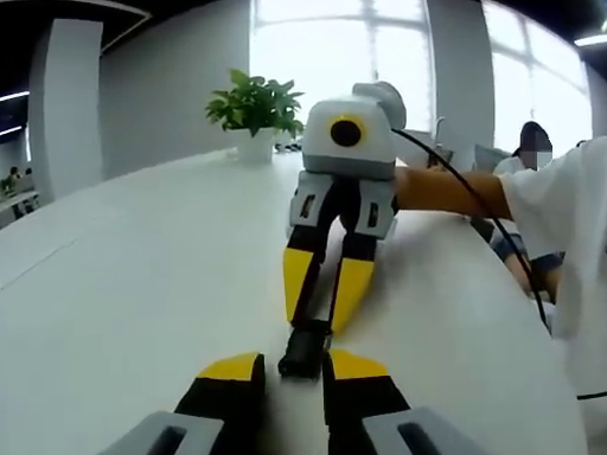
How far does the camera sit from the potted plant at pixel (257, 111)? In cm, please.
Depth: 81.8 cm.

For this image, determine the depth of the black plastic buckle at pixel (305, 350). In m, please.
It's roughly 0.120 m from the lens.

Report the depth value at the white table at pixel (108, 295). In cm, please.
It's roughly 16.3 cm from the lens.

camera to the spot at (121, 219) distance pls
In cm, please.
Around 33.4 cm.

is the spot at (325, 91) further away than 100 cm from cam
yes

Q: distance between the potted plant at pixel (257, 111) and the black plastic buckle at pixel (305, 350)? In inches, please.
approx 33.8 in

